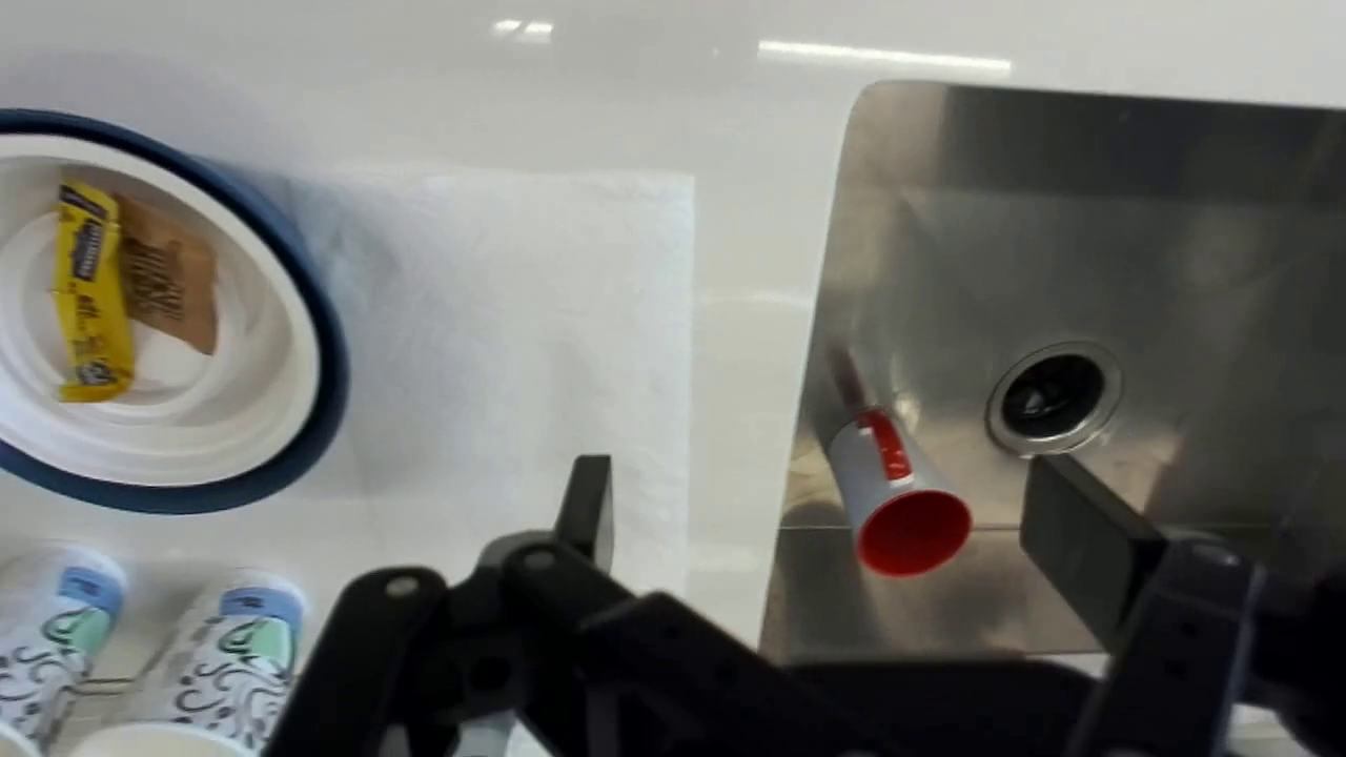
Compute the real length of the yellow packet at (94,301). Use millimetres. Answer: 95 mm.
